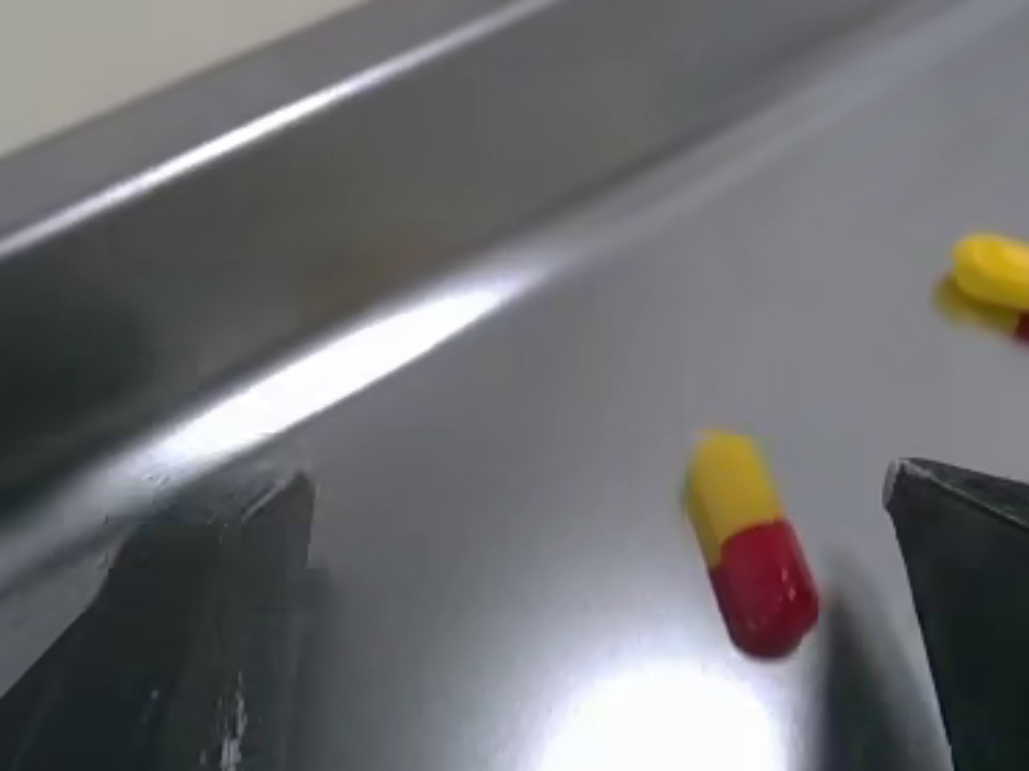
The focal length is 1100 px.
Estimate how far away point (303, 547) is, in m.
0.106
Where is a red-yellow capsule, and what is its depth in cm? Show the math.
Location: (764, 583)
Opposite edges: (706, 433), (787, 649)
Size in the image = sqrt((787 - 706)**2 + (649 - 433)**2) = 231 px
True size ~ 2.3 cm
Depth = focal length * true size / size in the image = 1100 * 2.3 / 231 = 11.0 cm
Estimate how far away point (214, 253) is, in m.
0.109
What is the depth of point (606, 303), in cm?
12.8
